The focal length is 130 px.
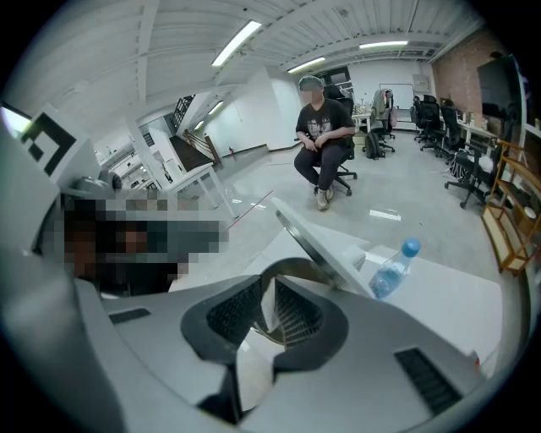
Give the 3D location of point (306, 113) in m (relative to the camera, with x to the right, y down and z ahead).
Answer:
(0.363, -0.982, 1.028)

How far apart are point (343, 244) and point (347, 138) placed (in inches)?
41.43

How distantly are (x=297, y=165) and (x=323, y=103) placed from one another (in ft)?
2.09

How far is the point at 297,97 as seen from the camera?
347.2 cm

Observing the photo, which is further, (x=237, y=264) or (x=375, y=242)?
(x=237, y=264)

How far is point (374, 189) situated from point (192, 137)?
7.33 meters

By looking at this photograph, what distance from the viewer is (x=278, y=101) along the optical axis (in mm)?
3036

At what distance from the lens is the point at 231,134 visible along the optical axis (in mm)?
4852

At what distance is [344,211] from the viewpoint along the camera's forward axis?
3.624 ft

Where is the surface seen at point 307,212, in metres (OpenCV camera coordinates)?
(0.391, -0.020, 1.277)

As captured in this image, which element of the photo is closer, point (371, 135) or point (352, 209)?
point (352, 209)

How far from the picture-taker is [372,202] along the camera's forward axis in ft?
3.47

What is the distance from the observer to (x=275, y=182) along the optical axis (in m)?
2.13

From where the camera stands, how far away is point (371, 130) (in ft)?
5.44

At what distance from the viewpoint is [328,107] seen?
2.834ft

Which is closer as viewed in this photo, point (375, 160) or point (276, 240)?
point (276, 240)

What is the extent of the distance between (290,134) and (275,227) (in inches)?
144.93
